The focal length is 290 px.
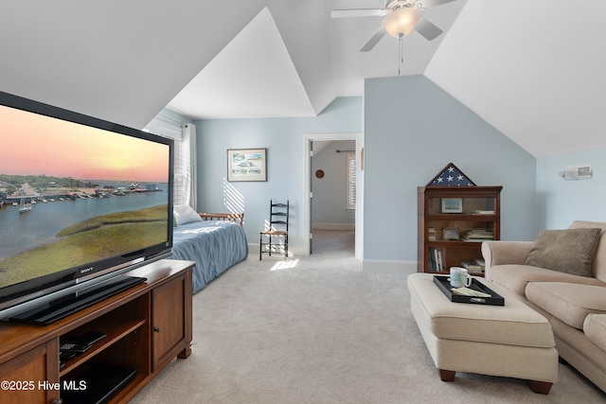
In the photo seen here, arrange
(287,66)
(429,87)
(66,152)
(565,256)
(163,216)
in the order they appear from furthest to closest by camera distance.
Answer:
(429,87) > (287,66) > (565,256) > (163,216) > (66,152)

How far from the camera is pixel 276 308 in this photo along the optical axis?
2760mm

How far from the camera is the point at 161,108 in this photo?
223 centimetres

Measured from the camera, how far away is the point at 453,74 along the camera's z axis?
3365 millimetres

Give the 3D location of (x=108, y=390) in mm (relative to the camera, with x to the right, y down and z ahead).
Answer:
(-921, 892, 1394)

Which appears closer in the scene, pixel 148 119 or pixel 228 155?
pixel 148 119

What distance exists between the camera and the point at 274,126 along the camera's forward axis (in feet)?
16.5

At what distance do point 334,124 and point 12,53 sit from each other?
158 inches

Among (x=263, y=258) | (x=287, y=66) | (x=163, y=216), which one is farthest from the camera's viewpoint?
(x=263, y=258)

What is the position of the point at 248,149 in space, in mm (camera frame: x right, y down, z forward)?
(-941, -900, 5086)

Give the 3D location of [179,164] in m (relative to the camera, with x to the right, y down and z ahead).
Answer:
(-2.01, -0.62, 4.79)

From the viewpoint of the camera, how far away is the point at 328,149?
797 cm

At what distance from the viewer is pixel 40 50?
1.34m

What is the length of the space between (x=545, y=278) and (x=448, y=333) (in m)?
1.09

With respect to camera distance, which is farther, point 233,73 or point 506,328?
point 233,73

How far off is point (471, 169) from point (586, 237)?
1666 millimetres

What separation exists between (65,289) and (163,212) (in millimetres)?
707

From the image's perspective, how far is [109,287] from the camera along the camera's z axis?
1454 mm

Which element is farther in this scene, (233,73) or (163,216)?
(233,73)

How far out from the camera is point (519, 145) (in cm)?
371

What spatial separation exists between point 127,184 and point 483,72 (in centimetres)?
332

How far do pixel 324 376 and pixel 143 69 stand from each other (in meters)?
2.15

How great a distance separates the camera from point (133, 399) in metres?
1.57
